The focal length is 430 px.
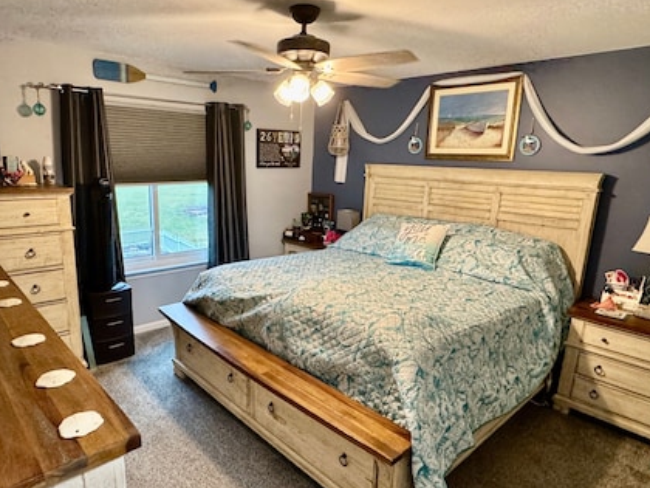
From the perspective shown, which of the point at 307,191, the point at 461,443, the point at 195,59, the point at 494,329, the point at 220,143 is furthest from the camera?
the point at 307,191

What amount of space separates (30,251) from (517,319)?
3019 millimetres

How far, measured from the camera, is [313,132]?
4.82 m

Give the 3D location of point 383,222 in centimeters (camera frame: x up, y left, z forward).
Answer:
(19, -50, 380)

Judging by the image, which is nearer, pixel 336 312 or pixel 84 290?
pixel 336 312

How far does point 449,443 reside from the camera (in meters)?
1.87

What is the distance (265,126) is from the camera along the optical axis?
4.37 meters

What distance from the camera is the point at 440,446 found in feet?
5.94

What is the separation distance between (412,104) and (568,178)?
1.52 m

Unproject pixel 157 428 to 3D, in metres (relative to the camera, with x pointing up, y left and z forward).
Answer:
(-1.10, 1.01, 2.47)

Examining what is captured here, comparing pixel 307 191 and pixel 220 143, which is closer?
pixel 220 143

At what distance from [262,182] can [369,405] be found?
299 centimetres

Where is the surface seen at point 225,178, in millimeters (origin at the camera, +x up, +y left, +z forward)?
(608, 951, 3991)

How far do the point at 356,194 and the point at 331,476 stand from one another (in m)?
3.03

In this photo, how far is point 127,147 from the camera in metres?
3.48

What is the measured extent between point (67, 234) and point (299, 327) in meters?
1.77

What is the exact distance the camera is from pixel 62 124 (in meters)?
3.04

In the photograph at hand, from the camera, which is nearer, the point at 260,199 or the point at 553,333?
the point at 553,333

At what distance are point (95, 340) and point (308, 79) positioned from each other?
8.02ft

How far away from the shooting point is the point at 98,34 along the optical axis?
2.68 m

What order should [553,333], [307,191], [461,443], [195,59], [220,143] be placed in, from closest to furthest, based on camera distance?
1. [461,443]
2. [553,333]
3. [195,59]
4. [220,143]
5. [307,191]

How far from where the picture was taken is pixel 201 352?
272cm

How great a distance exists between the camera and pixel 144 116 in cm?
354
